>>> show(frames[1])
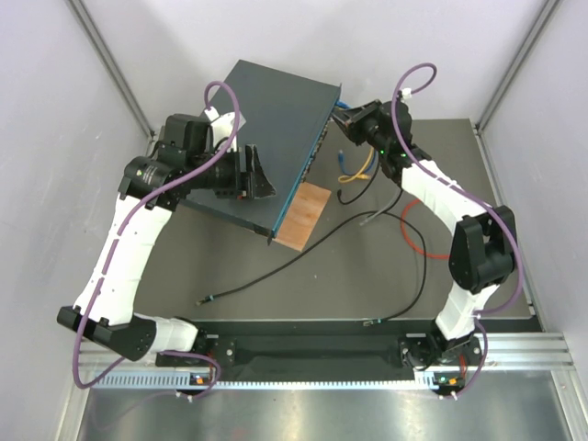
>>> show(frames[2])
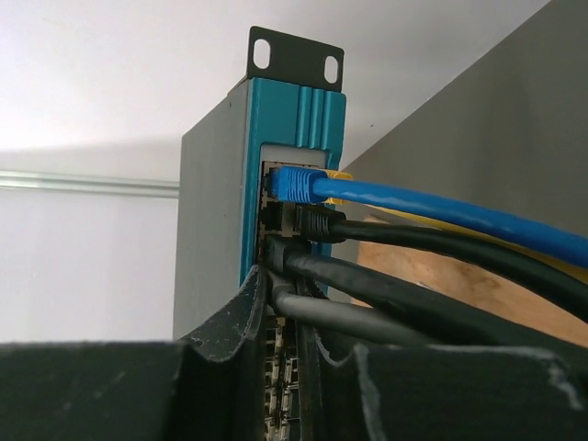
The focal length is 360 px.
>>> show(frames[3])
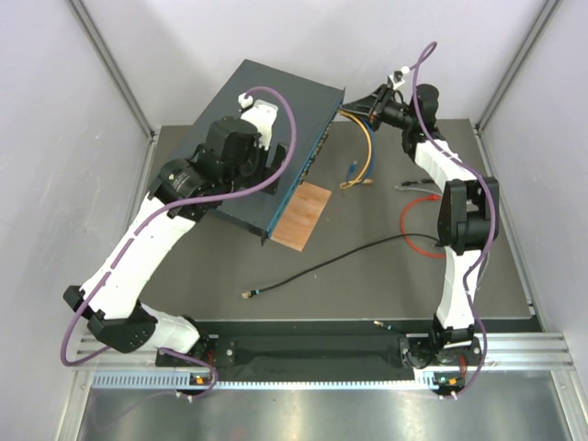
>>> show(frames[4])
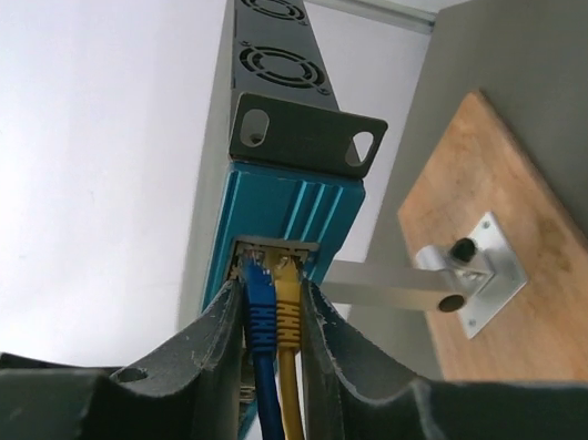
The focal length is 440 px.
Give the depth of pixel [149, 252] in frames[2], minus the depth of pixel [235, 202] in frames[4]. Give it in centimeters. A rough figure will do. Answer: 61
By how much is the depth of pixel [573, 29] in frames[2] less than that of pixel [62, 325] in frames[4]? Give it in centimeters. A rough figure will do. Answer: 57
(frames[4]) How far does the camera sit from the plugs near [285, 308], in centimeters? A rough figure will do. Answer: 14
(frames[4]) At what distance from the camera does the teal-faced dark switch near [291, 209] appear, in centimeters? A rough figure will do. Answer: 14
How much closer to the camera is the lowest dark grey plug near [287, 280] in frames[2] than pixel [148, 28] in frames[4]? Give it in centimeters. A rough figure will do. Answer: 58
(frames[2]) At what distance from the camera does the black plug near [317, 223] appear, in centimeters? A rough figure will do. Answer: 13
